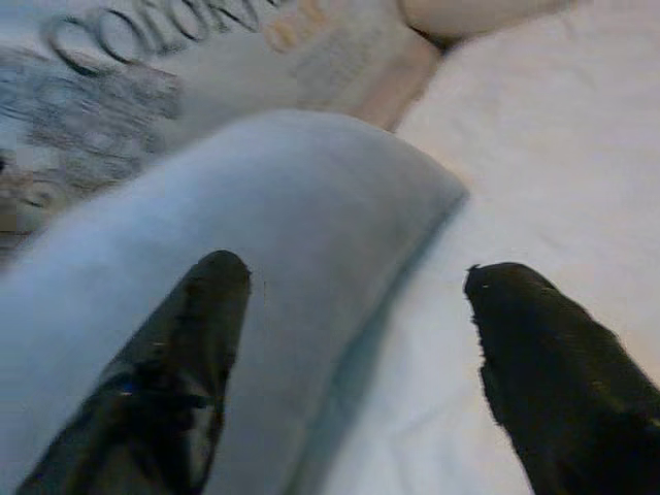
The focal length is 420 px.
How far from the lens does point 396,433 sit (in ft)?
0.79

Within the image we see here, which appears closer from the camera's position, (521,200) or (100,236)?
(100,236)

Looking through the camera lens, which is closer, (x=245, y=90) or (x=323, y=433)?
(x=323, y=433)

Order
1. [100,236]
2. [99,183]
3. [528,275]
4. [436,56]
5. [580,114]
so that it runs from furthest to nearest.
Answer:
1. [436,56]
2. [580,114]
3. [99,183]
4. [100,236]
5. [528,275]

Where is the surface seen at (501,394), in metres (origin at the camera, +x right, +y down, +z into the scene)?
(0.034, 0.028, 0.081)

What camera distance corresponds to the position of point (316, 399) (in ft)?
0.80

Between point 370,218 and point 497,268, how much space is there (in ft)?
0.72

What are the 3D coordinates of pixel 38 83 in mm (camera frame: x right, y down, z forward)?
(-237, -138, 358)

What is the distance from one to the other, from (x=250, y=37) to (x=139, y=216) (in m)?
0.41

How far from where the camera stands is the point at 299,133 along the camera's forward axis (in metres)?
0.32

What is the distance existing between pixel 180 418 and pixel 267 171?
0.23m

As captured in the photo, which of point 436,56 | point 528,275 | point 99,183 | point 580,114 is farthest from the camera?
point 436,56

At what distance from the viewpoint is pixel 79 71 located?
0.39 meters

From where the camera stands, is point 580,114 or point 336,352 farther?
point 580,114

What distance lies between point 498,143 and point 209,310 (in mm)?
481

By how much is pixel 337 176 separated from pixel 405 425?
167 mm

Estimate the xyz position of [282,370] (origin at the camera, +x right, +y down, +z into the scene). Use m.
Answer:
(-0.022, 0.063, 0.223)

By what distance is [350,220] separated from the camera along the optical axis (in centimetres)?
29.4

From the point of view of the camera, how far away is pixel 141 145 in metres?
0.41

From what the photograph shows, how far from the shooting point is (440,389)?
0.825 ft

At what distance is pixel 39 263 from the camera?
21.8 cm

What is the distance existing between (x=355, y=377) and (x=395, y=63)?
721 mm

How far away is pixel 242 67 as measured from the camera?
53.4cm
